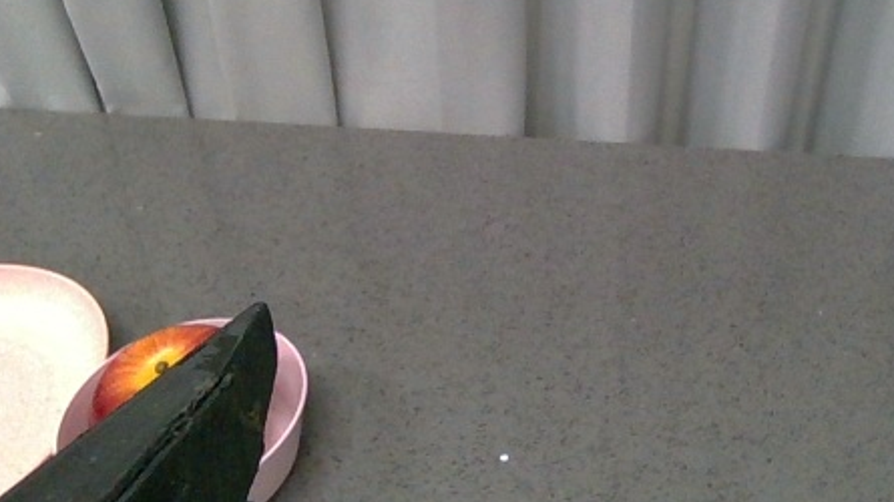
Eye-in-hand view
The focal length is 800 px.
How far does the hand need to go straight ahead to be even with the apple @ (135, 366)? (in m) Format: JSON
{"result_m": 0.224}

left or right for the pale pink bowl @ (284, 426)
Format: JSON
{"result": "left"}

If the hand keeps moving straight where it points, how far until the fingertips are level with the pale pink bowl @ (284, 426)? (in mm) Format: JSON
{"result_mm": 211}

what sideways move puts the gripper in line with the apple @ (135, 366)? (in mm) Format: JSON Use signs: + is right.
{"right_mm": -211}

